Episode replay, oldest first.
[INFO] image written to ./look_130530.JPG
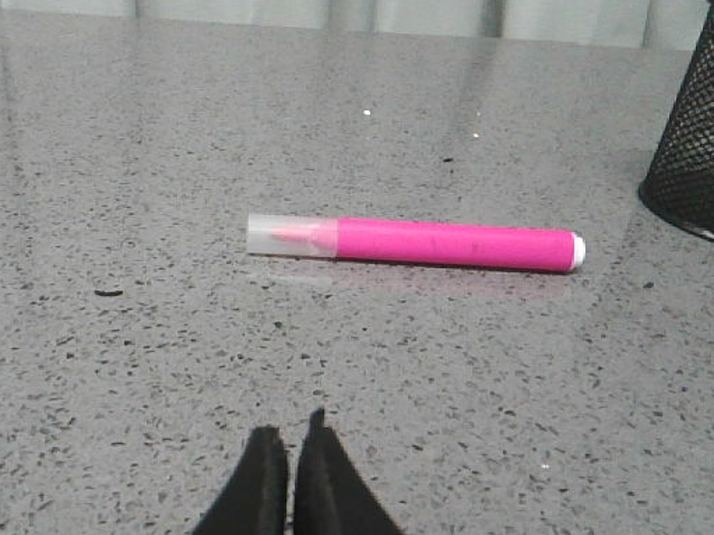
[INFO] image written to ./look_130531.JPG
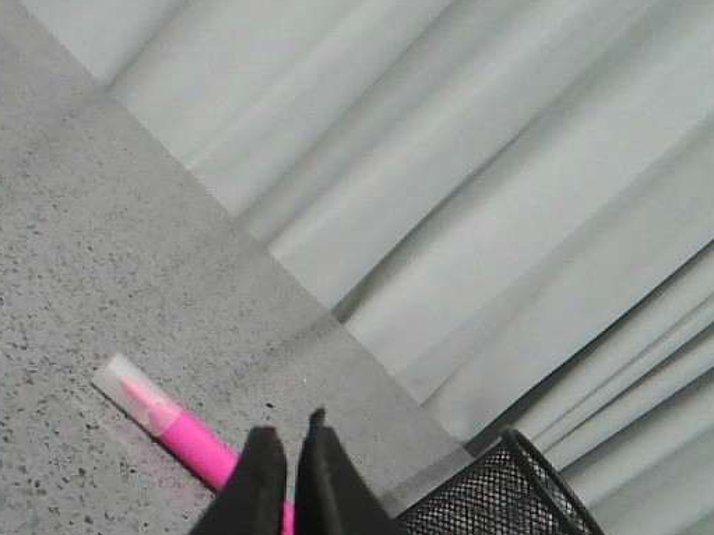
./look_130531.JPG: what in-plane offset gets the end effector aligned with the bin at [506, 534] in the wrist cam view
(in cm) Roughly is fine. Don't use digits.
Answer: right eleven centimetres, down sixteen centimetres
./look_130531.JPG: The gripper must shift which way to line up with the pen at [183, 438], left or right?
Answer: left
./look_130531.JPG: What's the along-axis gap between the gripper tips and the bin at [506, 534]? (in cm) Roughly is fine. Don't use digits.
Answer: eighteen centimetres
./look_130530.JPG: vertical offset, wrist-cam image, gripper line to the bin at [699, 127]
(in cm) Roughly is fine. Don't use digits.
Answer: up three centimetres
